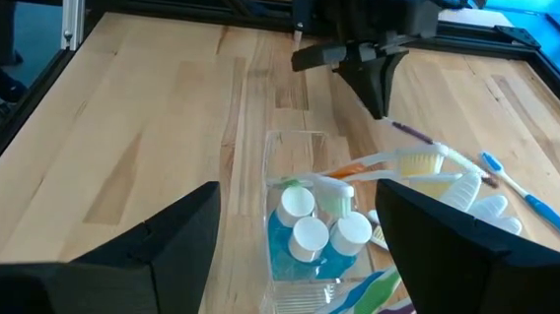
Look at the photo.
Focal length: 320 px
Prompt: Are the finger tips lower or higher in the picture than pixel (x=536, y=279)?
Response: Higher

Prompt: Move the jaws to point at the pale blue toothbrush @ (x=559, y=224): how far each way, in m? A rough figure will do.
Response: 0.29 metres to the right, 0.15 metres down

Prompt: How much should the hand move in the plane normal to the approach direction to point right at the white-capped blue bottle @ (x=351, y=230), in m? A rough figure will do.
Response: 0.04 metres to the right, 0.07 metres down

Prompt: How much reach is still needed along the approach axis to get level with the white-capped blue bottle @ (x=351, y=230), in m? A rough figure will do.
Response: Approximately 0.07 metres

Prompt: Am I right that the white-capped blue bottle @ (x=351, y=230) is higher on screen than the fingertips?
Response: No

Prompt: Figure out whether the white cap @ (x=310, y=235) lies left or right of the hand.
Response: Right

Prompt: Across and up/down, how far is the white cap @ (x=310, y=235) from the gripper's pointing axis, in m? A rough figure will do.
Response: 0.01 metres to the right, 0.07 metres down

